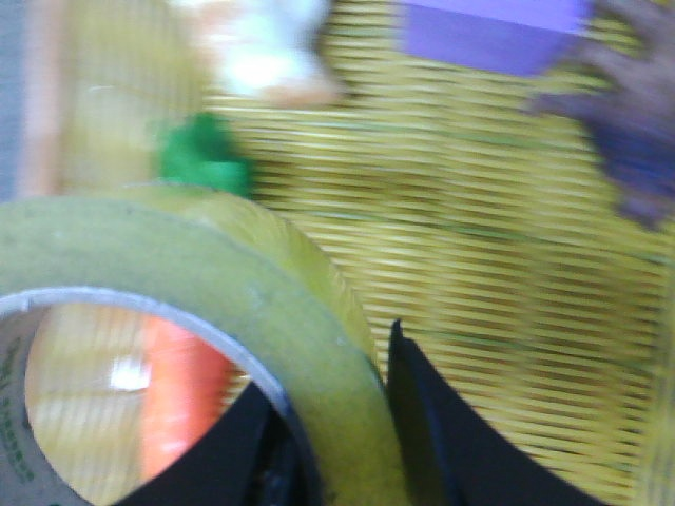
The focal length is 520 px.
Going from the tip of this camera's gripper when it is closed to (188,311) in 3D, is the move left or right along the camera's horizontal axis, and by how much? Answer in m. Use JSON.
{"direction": "left", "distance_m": 0.025}

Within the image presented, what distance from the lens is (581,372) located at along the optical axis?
233 mm

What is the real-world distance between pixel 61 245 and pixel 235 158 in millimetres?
153

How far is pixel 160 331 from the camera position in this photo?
222 millimetres

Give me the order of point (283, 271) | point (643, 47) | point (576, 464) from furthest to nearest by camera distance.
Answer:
point (576, 464), point (643, 47), point (283, 271)

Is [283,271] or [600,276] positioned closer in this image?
[283,271]

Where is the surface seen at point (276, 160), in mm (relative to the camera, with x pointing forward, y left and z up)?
(250, 28, 39)

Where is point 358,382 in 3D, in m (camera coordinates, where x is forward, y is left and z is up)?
(0.086, -0.004, -0.023)

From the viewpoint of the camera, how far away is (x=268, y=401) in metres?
0.09

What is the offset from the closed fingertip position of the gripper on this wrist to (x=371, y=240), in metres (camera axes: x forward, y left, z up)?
(0.130, -0.015, 0.032)

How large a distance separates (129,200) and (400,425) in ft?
0.21

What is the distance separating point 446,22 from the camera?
191mm

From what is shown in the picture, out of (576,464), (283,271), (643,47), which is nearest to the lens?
(283,271)

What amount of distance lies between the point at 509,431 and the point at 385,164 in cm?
13.4

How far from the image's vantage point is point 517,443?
0.23 m

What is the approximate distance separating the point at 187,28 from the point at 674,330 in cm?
25.1

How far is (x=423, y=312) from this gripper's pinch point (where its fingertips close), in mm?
131

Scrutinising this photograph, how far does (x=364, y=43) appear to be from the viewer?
0.805ft

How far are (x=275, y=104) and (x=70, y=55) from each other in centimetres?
9.1

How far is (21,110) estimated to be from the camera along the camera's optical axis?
0.28 metres

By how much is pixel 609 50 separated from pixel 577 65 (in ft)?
0.05

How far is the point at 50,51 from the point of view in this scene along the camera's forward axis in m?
0.23

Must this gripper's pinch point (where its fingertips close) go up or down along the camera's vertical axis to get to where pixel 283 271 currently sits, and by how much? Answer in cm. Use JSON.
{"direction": "up", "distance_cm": 2.7}

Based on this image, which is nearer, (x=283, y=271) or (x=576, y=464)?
(x=283, y=271)

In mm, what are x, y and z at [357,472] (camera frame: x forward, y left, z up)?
(86, -4, -38)

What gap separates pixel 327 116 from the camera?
0.816ft
